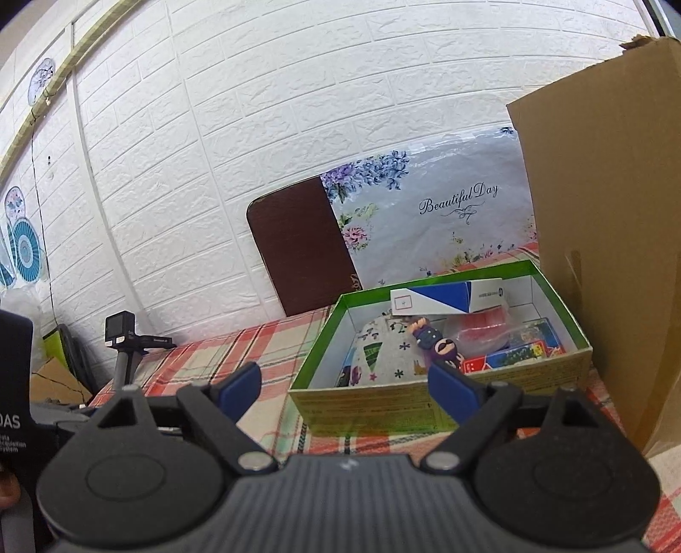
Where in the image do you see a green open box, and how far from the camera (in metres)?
(369, 410), 0.266 metres

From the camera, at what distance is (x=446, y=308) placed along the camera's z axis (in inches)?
11.99

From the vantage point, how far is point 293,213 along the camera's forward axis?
57.4 centimetres

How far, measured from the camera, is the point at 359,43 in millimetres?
468

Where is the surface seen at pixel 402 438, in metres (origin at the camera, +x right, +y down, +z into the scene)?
(0.049, 0.134, 0.268)

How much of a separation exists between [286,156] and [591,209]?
20.15 inches

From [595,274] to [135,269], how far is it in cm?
83.9

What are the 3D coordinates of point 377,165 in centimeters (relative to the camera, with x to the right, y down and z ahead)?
(5.1, -23.0, 53.7)

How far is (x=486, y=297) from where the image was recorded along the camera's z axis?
0.985ft

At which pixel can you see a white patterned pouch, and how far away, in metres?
[383,357], 0.326 metres

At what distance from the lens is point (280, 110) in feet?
1.704

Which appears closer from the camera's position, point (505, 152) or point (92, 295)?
point (505, 152)

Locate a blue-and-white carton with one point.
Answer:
(451, 297)

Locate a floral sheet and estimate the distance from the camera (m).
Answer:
[383,229], 0.576 m

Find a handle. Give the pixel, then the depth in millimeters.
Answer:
(128, 344), 559 millimeters

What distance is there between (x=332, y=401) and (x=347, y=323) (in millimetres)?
181

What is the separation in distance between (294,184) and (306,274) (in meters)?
0.176

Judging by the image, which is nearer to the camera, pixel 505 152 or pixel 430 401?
pixel 430 401

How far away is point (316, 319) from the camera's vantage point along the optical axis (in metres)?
0.575

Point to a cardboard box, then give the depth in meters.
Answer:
(609,238), 0.181 meters

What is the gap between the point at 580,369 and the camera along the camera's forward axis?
19.8 centimetres

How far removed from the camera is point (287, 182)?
56.9cm
